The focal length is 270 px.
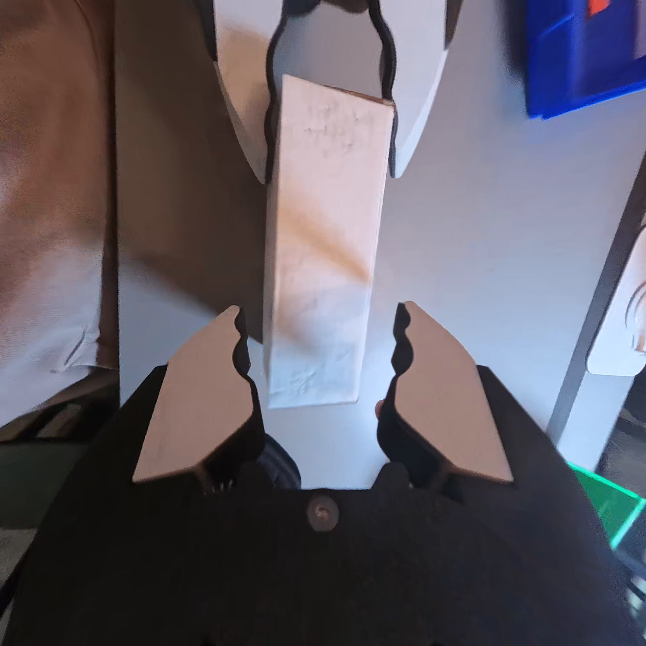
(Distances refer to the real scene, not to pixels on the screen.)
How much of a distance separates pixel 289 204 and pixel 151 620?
5.07 inches

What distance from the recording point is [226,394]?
7.8 centimetres

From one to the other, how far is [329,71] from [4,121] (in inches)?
8.11

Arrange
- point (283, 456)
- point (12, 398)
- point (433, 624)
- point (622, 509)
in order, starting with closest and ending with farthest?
point (433, 624) → point (12, 398) → point (283, 456) → point (622, 509)

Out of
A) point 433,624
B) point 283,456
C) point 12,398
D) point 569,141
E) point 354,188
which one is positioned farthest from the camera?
point 569,141

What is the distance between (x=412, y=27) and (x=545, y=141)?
0.276 m

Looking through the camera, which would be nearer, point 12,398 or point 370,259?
point 370,259

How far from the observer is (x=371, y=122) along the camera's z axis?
0.123 meters

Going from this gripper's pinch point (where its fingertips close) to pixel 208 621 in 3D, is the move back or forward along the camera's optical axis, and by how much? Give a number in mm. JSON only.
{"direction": "back", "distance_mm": 106}

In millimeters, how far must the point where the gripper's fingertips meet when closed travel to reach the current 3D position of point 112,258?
169

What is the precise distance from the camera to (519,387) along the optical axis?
382 mm

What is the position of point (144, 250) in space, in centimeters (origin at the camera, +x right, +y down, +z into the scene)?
(-13.2, -5.4, 20.0)

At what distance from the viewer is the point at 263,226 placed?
22.2 centimetres

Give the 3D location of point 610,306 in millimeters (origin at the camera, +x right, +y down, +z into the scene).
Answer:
(417, -24, 393)

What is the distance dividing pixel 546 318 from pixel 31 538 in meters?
1.676

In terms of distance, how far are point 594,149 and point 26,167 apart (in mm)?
521

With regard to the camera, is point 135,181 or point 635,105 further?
point 635,105

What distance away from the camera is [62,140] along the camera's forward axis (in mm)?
166

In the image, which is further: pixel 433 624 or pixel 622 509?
pixel 622 509

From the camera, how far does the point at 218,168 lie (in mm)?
202

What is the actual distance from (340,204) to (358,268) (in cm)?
3.2

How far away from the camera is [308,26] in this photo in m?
0.198

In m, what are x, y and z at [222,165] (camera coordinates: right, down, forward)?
(-0.075, -0.118, 0.202)

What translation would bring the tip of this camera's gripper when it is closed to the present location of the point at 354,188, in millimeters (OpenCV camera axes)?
(16, -55, -16)

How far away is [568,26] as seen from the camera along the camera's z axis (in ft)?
0.697

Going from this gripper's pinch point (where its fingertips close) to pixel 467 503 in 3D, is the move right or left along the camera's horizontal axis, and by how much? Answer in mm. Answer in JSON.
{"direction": "right", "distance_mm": 29}

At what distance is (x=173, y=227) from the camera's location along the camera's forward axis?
202mm
